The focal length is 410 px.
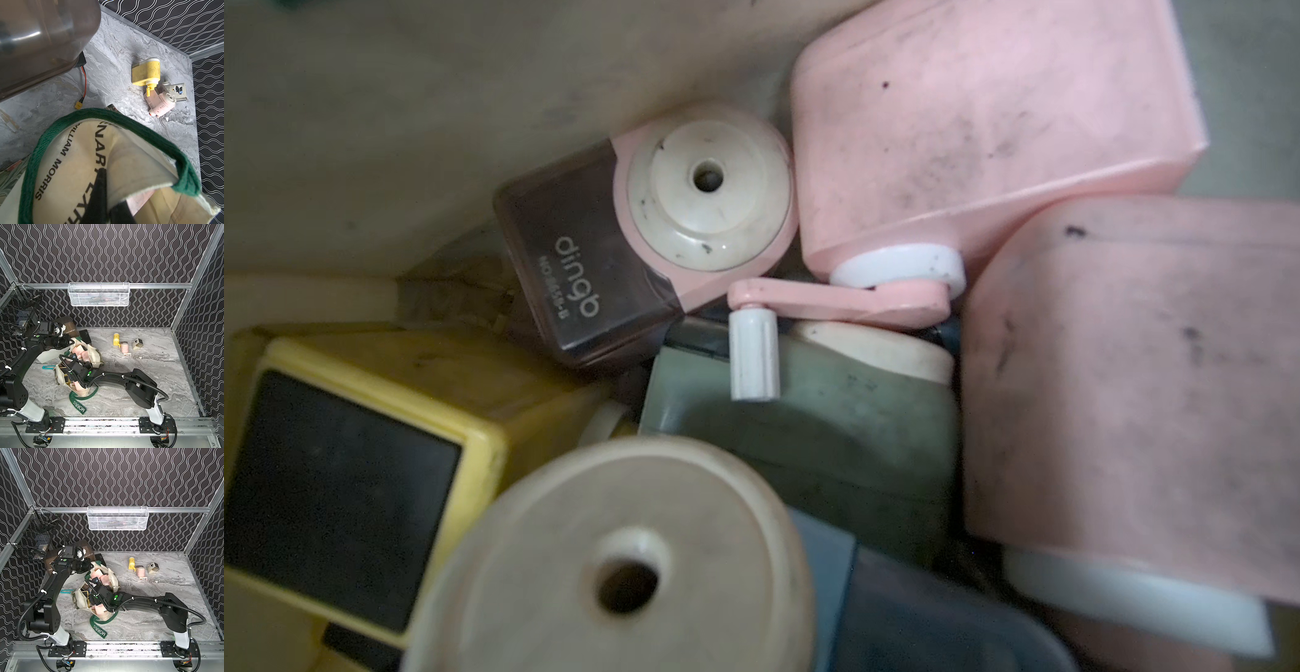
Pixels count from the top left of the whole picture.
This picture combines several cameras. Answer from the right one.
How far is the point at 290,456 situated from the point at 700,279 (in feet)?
0.294

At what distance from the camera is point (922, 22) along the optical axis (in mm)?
96

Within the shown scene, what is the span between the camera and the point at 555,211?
0.365 feet

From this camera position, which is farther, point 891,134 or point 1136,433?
point 891,134

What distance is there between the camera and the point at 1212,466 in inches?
2.60

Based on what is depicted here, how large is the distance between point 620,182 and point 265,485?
0.095 metres

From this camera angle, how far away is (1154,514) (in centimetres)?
6.7

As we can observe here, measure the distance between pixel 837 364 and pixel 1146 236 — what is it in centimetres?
6.2

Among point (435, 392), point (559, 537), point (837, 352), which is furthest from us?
point (837, 352)

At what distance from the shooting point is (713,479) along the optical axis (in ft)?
0.215

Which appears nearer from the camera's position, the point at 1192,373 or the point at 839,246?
the point at 1192,373

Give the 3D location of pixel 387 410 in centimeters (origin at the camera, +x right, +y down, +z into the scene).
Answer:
(-7.4, 1.4, 7.8)

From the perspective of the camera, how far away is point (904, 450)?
0.104 m

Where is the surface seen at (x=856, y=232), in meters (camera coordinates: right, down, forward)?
(0.022, -0.023, 0.100)

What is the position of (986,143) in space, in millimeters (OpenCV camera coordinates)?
(47, -38, 89)

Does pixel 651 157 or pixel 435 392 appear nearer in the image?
pixel 435 392

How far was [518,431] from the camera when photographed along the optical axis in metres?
0.085

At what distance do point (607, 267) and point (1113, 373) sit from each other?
111 millimetres

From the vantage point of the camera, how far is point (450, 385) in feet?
0.291

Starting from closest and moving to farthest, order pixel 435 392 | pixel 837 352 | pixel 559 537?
pixel 559 537 < pixel 435 392 < pixel 837 352

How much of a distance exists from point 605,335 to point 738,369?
38 mm

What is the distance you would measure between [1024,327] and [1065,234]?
0.71 inches

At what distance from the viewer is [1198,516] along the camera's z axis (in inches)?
2.54
